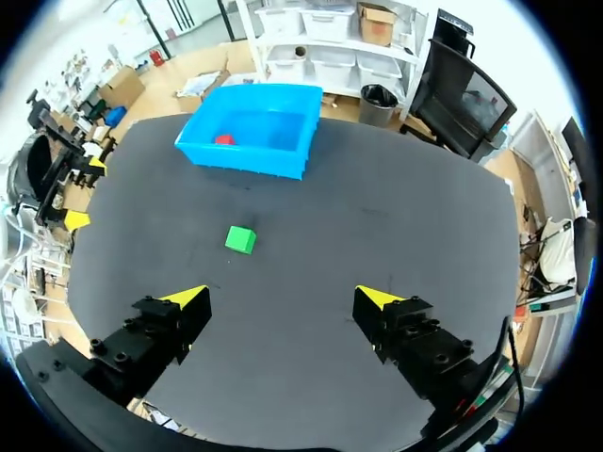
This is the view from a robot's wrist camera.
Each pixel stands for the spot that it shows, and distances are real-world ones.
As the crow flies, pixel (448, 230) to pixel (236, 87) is 46.5 centimetres.
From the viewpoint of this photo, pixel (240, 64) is 165.3 centimetres away.
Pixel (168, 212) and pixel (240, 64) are 218.6 centimetres apart.
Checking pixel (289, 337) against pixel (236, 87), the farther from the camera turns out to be pixel (236, 87).
